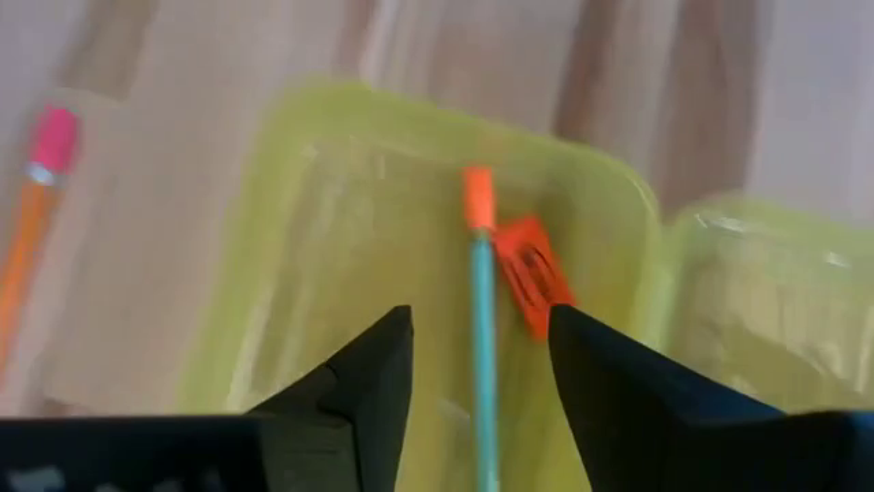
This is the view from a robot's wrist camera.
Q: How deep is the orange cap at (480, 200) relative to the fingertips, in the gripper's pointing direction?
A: Roughly 78mm.
